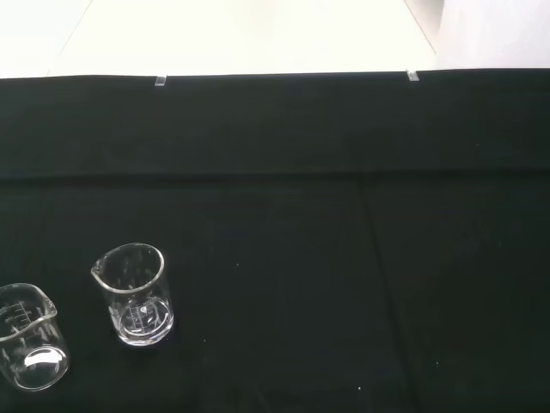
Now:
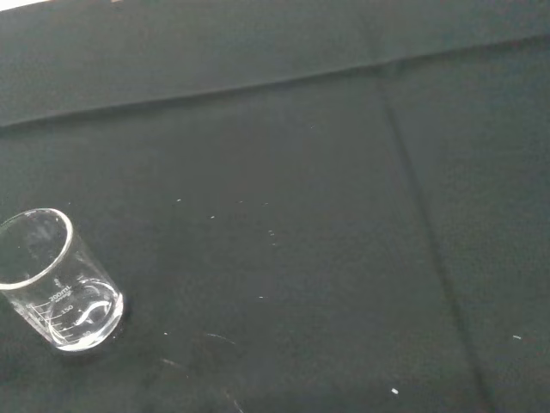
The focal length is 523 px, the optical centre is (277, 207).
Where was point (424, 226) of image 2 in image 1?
[384, 289]
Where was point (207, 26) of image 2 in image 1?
[233, 122]
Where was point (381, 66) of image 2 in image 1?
[361, 174]
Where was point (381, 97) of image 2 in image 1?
[360, 196]
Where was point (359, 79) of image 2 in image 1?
[345, 181]
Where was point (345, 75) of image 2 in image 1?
[335, 176]
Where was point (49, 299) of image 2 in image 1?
[142, 304]
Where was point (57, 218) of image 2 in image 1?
[151, 251]
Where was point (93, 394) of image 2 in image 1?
[154, 375]
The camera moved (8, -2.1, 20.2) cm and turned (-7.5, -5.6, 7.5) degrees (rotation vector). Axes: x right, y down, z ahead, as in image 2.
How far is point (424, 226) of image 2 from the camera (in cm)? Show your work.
Same point in image 1: (384, 289)
Lens distortion: small
Corrected for the turn = (384, 289) rotated by (7.5, 5.6, -7.5) degrees = (443, 203)
Shift in y = 203 - 226 = -23 px
Pixels from centre = 203 - 207 = -4 px
Depth = (focal length · move down - pixels from centre · move ahead) / shift = (523 · (-2.1) - (-4) · 20.2) / (-23) = (-1098.3 - (-80.8)) / (-23) = -1017.5 / (-23) = 44.2 cm
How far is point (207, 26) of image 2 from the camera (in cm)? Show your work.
Same point in image 1: (233, 122)
Lens distortion: small
Corrected for the turn = (233, 122) rotated by (7.5, 5.6, -7.5) degrees = (268, 54)
Shift in x = 268 - 207 = 61 px
Pixels from centre = 268 - 277 = -9 px
Depth = (focal length · move right - pixels from centre · move ahead) / shift = (523 · 8 - (-9) · 20.2) / 61 = (4184 - (-181.8)) / 61 = 4365.8 / 61 = 71.6 cm
